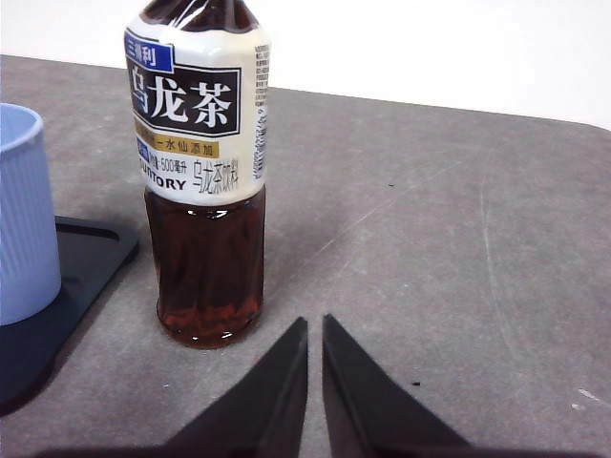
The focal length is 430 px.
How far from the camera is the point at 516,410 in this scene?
0.24 metres

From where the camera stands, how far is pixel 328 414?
108mm

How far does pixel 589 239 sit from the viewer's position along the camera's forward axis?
15.54 inches

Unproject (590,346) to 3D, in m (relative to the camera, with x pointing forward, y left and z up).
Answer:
(0.284, -0.182, -0.078)

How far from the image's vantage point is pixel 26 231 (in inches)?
8.86

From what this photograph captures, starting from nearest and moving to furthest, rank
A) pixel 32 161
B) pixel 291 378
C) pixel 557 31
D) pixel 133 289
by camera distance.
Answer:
1. pixel 291 378
2. pixel 32 161
3. pixel 133 289
4. pixel 557 31

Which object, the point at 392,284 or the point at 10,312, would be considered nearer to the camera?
the point at 10,312

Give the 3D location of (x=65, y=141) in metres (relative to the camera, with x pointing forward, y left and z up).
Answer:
(0.451, 0.258, 0.090)

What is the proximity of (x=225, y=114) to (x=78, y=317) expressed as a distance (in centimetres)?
16.0

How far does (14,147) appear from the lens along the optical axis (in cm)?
20.1

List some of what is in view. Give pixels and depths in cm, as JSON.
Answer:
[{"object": "upright dark bottle", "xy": [202, 172], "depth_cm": 18.7}]

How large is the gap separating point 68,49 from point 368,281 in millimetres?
633

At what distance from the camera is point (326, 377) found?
0.348ft

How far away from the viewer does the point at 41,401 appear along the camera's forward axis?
0.21m

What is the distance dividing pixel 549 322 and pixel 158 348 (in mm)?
257

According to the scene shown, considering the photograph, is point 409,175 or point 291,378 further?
point 409,175

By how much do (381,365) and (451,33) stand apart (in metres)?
0.54

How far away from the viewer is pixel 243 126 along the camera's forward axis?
0.600ft
